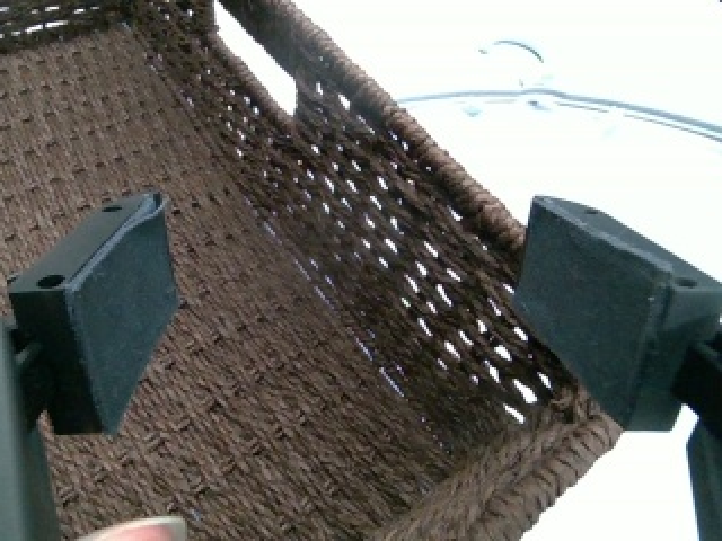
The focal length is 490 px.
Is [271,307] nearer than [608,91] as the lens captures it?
Yes

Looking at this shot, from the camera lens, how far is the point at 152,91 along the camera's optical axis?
303 mm

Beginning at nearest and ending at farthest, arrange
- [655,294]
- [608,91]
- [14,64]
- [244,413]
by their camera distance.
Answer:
[655,294]
[244,413]
[14,64]
[608,91]

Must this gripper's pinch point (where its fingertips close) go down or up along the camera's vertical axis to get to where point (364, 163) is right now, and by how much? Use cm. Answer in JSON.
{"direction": "up", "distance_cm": 3.4}

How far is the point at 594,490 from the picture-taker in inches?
8.83

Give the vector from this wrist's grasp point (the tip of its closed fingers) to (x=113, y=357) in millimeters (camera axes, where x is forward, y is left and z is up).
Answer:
(-29, 37, -19)

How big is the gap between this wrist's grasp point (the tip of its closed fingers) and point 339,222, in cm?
10.4

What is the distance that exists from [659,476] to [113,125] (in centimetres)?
34.1

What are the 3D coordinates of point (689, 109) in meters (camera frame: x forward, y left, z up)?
(0.417, -0.263, 0.130)

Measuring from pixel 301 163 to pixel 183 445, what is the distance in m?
0.131

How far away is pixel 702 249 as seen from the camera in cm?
32.6

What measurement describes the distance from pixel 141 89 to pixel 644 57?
0.422 metres

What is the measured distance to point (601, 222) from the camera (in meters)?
0.095

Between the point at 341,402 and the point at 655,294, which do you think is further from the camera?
the point at 341,402

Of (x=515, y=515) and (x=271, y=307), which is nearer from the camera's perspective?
(x=515, y=515)

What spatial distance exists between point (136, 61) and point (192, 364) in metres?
0.220

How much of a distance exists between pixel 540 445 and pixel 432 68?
0.323 m

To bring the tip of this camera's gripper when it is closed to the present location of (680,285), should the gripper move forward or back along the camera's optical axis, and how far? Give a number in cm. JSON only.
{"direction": "back", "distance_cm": 3.0}

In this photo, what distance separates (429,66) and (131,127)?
0.223 meters

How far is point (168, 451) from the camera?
0.194 meters

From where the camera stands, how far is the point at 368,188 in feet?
0.596

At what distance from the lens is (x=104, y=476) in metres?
0.184

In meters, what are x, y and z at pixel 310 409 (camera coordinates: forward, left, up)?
(0.216, 0.023, -0.062)

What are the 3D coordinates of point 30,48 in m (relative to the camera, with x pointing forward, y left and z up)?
(0.302, 0.218, 0.147)

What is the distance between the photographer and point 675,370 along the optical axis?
0.266 feet

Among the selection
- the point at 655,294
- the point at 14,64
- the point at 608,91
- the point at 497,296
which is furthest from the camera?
the point at 608,91

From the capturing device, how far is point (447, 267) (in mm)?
162
